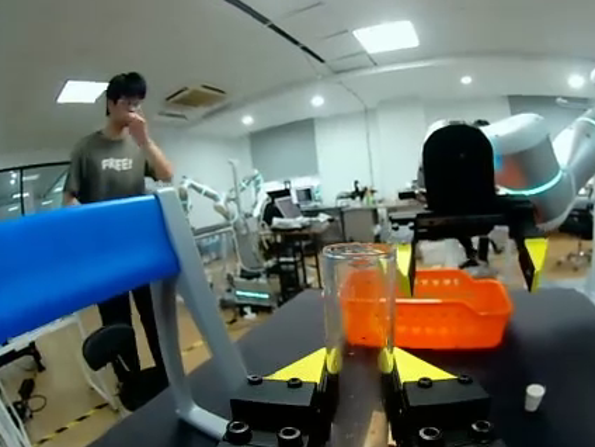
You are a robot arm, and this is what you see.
**From this vantage point, how far off is the surface at (282, 222) in feet? Format: JSON**
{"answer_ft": 7.6}

**How far away does the surface at (577, 90) sit from the point where this was shot in feet? Format: JSON**
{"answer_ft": 9.5}

**distance camera the surface at (282, 78)
Measure in feet. Format: JSON**
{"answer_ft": 12.0}

**Okay, the surface at (432, 182) versus the surface at (584, 243): which one's closer to the camera? Format: JSON**
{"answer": "surface at (432, 182)"}

**Less than 20 feet from the camera: is that where the surface at (185, 82) is? Format: JSON**
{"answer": true}

**Distance of the surface at (169, 311) relative to the surface at (432, 182) in feet? Format: JSON**
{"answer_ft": 0.9}

**From this vantage point, how far off is the surface at (169, 311) in feet? Format: JSON**
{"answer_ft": 0.9}

**How far apart, point to point, are the surface at (282, 222) and the surface at (584, 243) in feet? Format: JSON**
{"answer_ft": 13.6}

